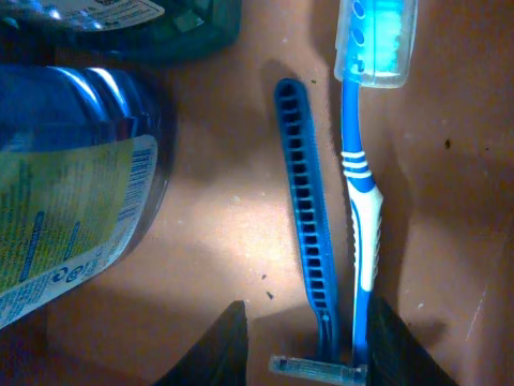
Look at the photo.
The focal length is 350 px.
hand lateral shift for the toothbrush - Right by 1.0 inches
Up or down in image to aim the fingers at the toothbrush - Up
